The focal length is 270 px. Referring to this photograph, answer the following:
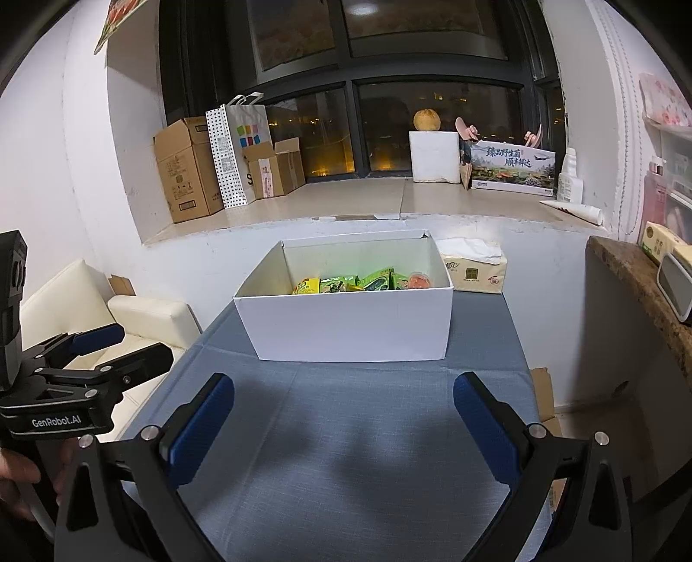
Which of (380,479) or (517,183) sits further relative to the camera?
(517,183)

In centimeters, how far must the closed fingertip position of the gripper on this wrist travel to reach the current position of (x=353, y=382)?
22.8

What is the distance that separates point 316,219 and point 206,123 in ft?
2.14

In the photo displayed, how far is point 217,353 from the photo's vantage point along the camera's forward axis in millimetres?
424

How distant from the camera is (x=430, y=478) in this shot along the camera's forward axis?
0.712 feet

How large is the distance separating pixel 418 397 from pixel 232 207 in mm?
902

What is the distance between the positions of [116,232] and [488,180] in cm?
138.6

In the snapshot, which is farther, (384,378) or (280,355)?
(280,355)

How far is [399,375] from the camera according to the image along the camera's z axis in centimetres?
34.2

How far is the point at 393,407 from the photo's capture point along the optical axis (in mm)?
302

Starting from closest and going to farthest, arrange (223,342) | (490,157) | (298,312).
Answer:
1. (298,312)
2. (223,342)
3. (490,157)

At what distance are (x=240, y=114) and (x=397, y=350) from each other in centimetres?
96.7

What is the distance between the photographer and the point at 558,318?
0.53 meters

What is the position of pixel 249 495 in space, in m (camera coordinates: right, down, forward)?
(-0.100, 0.215, 0.219)

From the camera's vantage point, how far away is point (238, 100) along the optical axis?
737 mm

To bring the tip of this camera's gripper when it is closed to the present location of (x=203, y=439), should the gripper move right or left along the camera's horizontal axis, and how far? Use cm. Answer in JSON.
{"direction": "left", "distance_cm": 5.2}

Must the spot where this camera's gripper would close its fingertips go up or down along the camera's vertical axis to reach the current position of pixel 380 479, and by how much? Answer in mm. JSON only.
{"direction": "down", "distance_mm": 150}

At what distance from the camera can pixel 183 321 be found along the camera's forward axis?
33.28 inches

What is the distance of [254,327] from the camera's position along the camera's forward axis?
0.36 m

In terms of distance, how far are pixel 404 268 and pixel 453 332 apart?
0.519 feet

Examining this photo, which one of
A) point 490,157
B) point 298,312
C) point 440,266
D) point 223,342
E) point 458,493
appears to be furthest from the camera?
point 490,157

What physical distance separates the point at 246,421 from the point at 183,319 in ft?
2.34

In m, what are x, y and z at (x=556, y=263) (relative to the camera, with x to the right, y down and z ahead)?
(0.500, -0.082, 0.464)

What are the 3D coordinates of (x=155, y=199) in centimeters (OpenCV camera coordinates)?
(-73.0, -39.0, 79.9)

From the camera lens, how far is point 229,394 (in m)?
0.10

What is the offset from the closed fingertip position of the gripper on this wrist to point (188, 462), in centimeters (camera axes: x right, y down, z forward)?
(-5.2, 1.8, -6.4)

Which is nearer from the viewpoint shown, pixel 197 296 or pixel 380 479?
pixel 380 479
